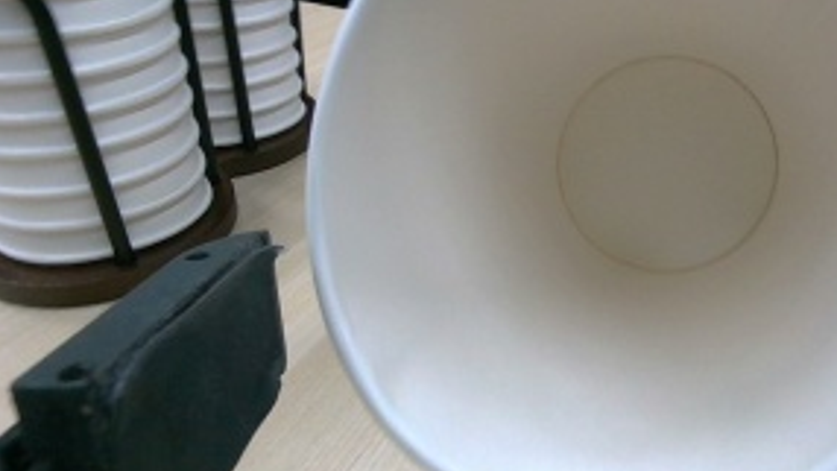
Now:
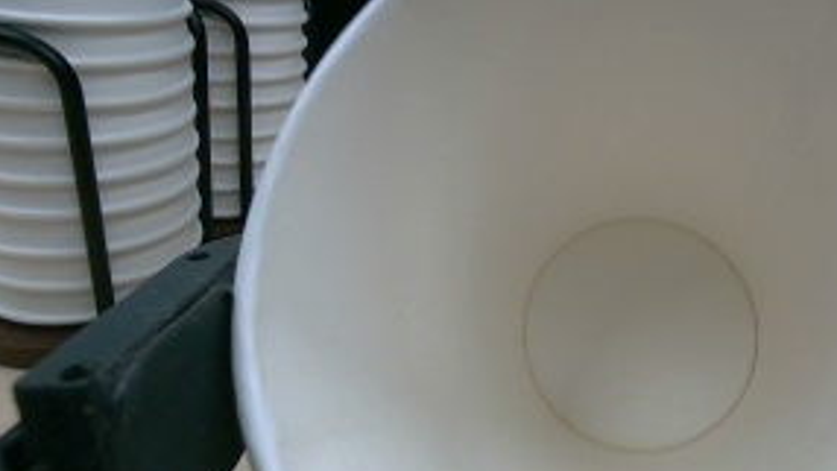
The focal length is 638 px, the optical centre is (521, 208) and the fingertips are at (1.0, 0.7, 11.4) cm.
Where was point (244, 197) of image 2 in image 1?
[243, 123]
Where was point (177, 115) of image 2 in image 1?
[159, 38]
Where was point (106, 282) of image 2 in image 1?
[116, 217]
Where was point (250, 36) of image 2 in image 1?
out of view
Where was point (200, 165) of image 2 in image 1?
[192, 91]
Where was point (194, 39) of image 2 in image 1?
out of view
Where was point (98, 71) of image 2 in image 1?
out of view
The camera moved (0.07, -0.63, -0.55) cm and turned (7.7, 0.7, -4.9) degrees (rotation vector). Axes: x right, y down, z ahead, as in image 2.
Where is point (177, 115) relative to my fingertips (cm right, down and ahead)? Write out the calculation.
In image 1: (159, 38)
Lens distortion: small, but the shift is too small to rely on once the turn is undone
Depth ≈ 25.1 cm
Right of the camera ≈ -13.7 cm
Down from the camera ≈ -3.7 cm
From the fingertips = (right, down, depth) - fingertips = (-13.7, -3.7, 25.1) - (1.0, 0.7, 11.4) = (-14.7, -4.4, 13.7) cm
Is that point where the fingertips would close? no
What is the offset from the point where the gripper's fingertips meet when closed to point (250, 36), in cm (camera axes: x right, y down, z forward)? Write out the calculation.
In image 1: out of view, so can't triangulate
Depth ≈ 30.3 cm
Right of the camera = (x - centre x) × depth / focal length = (250 - 521) × 30.3 / 638 = -12.9 cm
Down from the camera = (y - centre y) × depth / focal length = (36 - 208) × 30.3 / 638 = -8.2 cm
From the fingertips = (right, down, depth) - fingertips = (-12.9, -8.2, 30.3) - (1.0, 0.7, 11.4) = (-13.9, -8.9, 18.9) cm
Is that point where the fingertips would close? no
